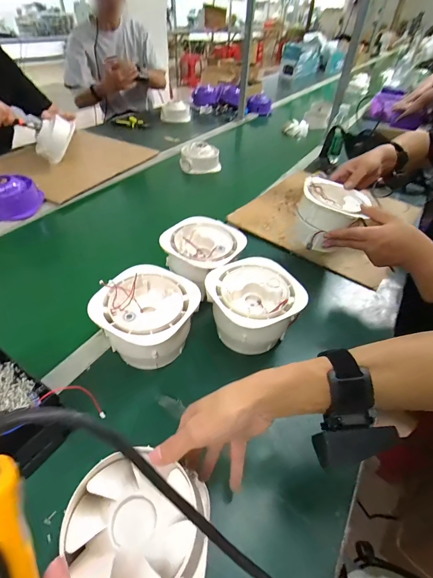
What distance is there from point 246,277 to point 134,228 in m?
0.672

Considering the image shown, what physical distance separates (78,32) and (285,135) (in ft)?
4.062

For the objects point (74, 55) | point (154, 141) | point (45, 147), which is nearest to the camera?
point (45, 147)

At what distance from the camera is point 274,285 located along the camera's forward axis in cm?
48.1

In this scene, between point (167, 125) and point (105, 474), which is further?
point (167, 125)

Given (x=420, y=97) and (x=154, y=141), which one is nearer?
(x=154, y=141)

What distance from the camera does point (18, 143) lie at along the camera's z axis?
1246mm

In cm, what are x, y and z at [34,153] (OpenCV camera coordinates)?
(-58.5, -43.6, 96.5)

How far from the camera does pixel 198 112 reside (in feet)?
5.483

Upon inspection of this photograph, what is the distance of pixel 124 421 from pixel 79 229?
798mm

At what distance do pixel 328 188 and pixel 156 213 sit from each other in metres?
0.609

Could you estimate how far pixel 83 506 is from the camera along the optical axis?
271 mm

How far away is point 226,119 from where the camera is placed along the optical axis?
67.76 inches

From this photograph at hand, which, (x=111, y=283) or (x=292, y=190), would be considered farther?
(x=292, y=190)

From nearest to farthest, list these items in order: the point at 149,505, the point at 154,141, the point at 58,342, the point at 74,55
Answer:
the point at 149,505
the point at 58,342
the point at 154,141
the point at 74,55

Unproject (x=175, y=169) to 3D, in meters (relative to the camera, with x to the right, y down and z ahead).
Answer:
(-0.144, -0.421, 1.058)

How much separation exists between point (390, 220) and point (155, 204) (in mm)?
748

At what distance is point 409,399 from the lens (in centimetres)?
27.4

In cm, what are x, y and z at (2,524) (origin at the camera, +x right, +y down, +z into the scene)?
(-10.1, 11.1, 14.1)

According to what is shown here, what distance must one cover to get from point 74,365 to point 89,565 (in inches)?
10.34

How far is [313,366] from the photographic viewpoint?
27.2 centimetres

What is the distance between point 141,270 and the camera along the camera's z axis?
1.622 ft

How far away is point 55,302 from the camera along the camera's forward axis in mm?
1028
